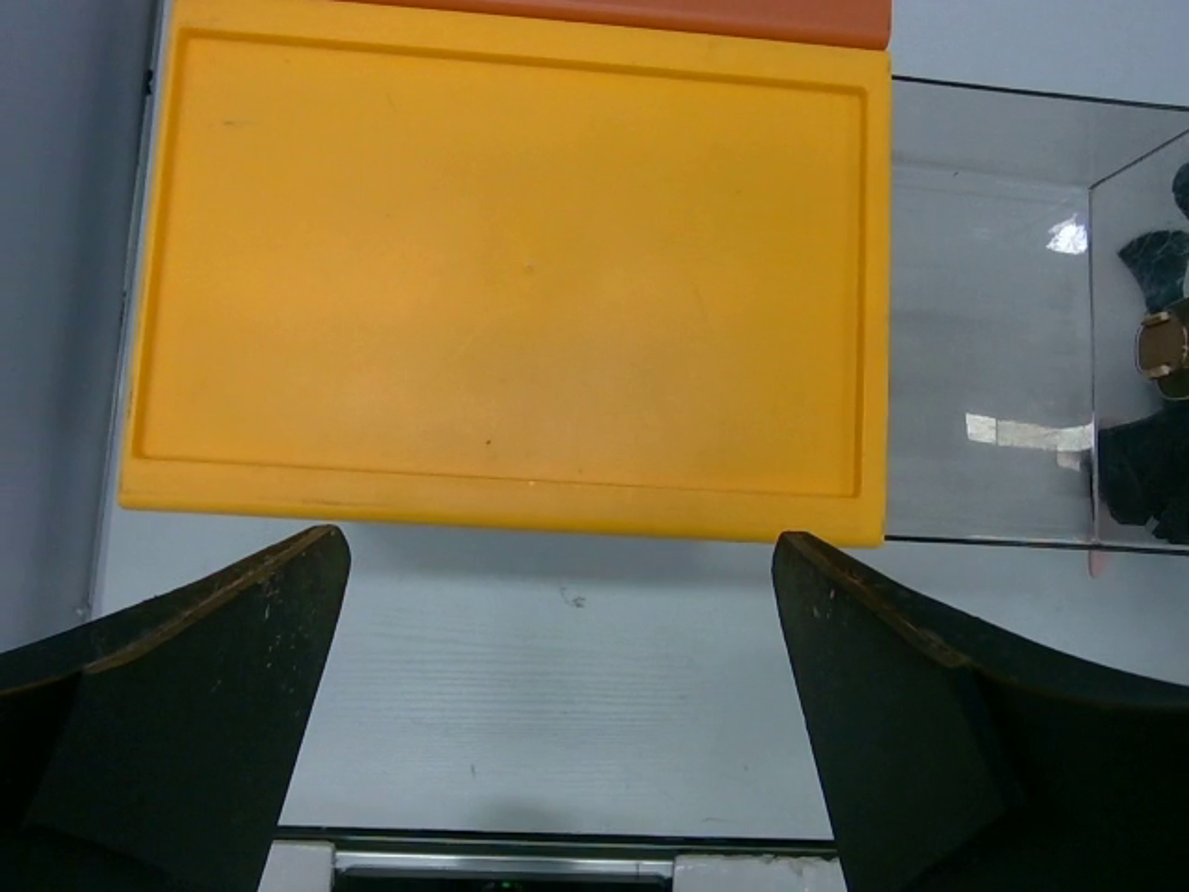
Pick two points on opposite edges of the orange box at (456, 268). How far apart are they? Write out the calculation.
Real span ≈ 22.8 cm
Edges: (144, 265), (887, 273)
Span in the image = √((887 − 144)² + (273 − 265)²) = 743 px
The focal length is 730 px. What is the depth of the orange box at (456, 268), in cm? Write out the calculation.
Depth = focal length × real span / span in the image = 730 × 22.8 / 743 = 22.4 cm
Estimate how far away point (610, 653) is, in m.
0.443
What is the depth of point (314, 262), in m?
0.221
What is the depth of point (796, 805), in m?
0.440
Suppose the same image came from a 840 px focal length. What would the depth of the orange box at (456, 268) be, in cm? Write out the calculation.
Depth = focal length × real span / span in the image = 840 × 22.8 / 743 = 25.8 cm
